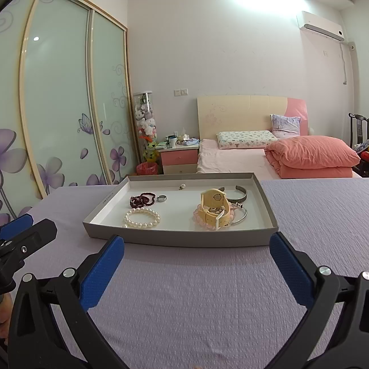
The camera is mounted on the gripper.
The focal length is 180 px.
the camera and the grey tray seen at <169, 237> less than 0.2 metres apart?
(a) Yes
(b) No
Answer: (b) No
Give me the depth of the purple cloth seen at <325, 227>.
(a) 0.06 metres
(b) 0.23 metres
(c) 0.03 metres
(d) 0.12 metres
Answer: (b) 0.23 metres
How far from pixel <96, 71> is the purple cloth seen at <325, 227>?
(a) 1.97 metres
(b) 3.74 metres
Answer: (a) 1.97 metres
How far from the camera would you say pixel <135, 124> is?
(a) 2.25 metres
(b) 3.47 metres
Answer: (a) 2.25 metres
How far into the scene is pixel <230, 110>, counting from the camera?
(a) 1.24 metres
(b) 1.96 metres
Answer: (b) 1.96 metres
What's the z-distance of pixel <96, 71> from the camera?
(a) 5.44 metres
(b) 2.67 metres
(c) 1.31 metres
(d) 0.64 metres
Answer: (c) 1.31 metres
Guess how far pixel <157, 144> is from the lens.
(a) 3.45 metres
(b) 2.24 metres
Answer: (b) 2.24 metres
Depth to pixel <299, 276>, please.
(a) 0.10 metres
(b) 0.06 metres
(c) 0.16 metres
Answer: (b) 0.06 metres
